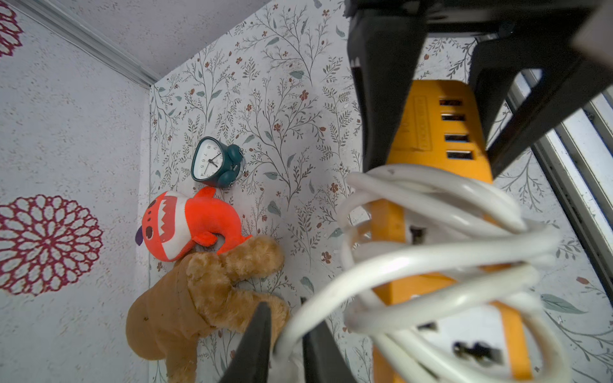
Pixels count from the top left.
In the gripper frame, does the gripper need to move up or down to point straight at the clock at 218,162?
For pointing at the clock at 218,162, the required vertical shift in the end effector's frame is down.

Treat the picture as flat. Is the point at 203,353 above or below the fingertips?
The point at 203,353 appears below the fingertips in the picture.

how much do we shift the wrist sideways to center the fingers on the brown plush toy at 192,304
13.8 centimeters to the left to line up with the brown plush toy at 192,304.

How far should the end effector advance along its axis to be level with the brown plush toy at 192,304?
Still 13.7 centimeters.

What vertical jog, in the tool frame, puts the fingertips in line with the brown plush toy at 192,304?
In the tool frame, the vertical correction needed to align with the brown plush toy at 192,304 is 18.1 centimeters down.

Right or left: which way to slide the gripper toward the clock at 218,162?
Left, that's it.

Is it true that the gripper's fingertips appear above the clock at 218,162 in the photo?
No.

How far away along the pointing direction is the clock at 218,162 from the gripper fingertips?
32.8 centimeters more.

